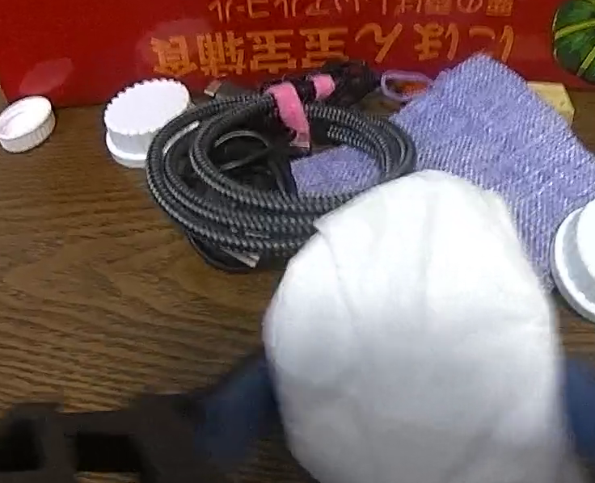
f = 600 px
In this image, the depth of pixel [188, 103] is roughly 9.3 in.
The z-distance from the camera to pixel [403, 39] is 9.2 in.
Pixel [145, 372] appears at a camera distance of 7.0 in.
Pixel [343, 138] is at a depth of 8.7 in.
Measured from the camera, pixel [166, 235] is 8.4 in away.
The real-world distance between pixel [145, 372] and pixel [472, 311] is approximately 4.0 in.
